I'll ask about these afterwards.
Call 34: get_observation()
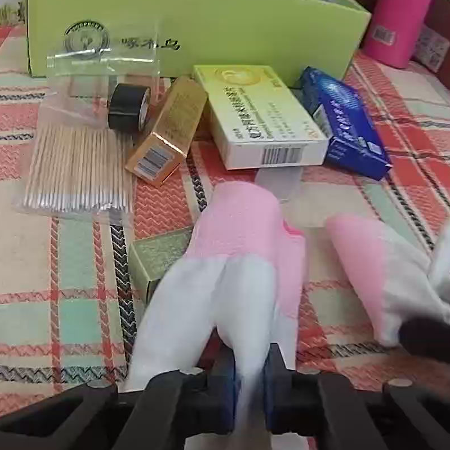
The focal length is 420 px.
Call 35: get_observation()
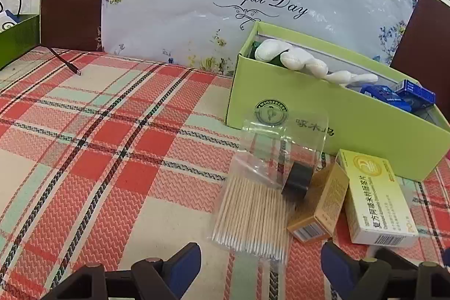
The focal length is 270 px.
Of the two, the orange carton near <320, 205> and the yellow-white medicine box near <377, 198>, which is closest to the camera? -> the orange carton
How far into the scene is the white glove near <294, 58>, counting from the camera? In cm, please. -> 24.0 centimetres
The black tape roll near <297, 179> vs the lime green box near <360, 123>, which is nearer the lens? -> the black tape roll
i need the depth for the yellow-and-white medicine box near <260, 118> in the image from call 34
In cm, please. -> 26.4 centimetres
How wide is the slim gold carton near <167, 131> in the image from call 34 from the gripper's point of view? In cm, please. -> 2.4 centimetres
